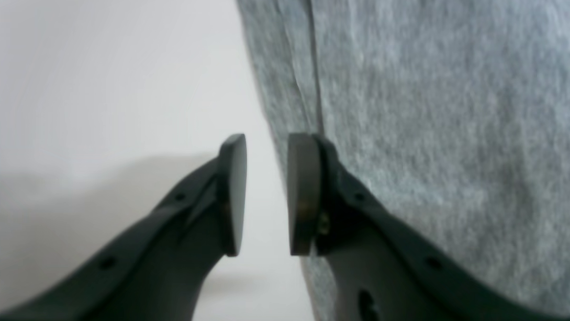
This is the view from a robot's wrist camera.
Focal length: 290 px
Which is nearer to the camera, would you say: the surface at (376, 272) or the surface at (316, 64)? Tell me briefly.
The surface at (376, 272) is closest.
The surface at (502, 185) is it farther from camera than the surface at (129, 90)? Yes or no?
No
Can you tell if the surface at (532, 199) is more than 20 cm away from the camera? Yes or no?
No
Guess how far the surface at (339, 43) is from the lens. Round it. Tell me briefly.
The surface at (339, 43) sits about 15 cm away.
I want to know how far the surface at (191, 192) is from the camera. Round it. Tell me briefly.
Maybe 8 cm.
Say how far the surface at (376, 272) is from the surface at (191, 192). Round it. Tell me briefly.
I get 6 cm.
